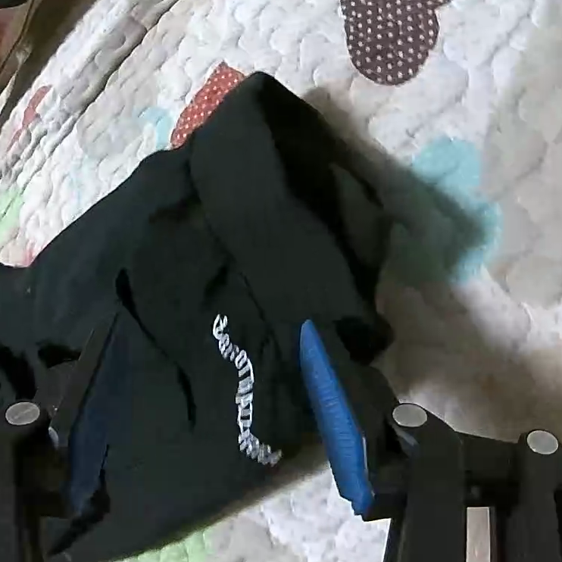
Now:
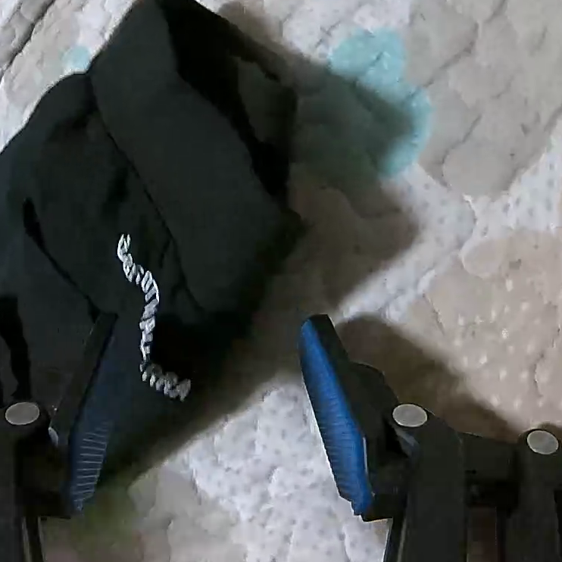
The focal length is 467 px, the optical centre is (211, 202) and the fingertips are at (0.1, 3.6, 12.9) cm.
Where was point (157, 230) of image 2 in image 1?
[255, 317]
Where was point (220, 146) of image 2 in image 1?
[320, 253]
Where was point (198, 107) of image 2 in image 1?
[302, 218]
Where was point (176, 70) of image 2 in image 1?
[281, 179]
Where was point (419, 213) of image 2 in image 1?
[483, 315]
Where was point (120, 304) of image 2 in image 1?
[213, 376]
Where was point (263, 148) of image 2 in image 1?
[361, 265]
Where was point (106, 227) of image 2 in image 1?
[203, 307]
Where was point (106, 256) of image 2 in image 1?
[201, 332]
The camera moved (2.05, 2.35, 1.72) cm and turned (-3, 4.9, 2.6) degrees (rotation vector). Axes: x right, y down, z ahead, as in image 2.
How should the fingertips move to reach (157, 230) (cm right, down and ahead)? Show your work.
In image 1: (255, 317)
Lens distortion: small
With the camera's turn undone = (255, 317) rotated by (3, -4.9, -2.6) degrees = (219, 290)
Parallax in x = 219 - 157 = 62 px
Pixels from centre = 219 - 211 = 8 px
Depth = (focal length * move right - pixels from centre * move ahead) / parallax = (467 * 2.05 - 8 * 1.72) / 62 = (957.35 - 13.76) / 62 = 943.59 / 62 = 15.2 cm
Right of the camera = (x - centre x) * depth / focal length = (157 - 211) * 15.2 / 467 = -1.8 cm
Down from the camera = (y - centre y) * depth / focal length = (230 - 202) * 15.2 / 467 = 0.9 cm
From the fingertips = (right, down, depth) - fingertips = (-1.8, 0.9, 15.2) - (0.1, 3.6, 12.9) = (-1.9, -2.7, 2.3) cm
Is that point where the fingertips would close? no
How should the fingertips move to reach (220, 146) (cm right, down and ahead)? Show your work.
In image 1: (320, 253)
Lens distortion: small
With the camera's turn undone = (320, 253) rotated by (3, -4.9, -2.6) degrees = (280, 224)
Parallax in y = 224 - 146 = 78 px
Pixels from centre = 224 - 202 = 22 px
Depth = (focal length * move down - pixels from centre * move ahead) / parallax = (467 * 2.35 - 22 * 1.72) / 78 = (1097.45 - 37.84) / 78 = 1059.61 / 78 = 13.6 cm
Right of the camera = (x - centre x) * depth / focal length = (220 - 211) * 13.6 / 467 = 0.3 cm
Down from the camera = (y - centre y) * depth / focal length = (146 - 202) * 13.6 / 467 = -1.6 cm
From the fingertips = (right, down, depth) - fingertips = (0.3, -1.6, 13.6) - (0.1, 3.6, 12.9) = (0.2, -5.2, 0.7) cm
Is that point where the fingertips would close? no
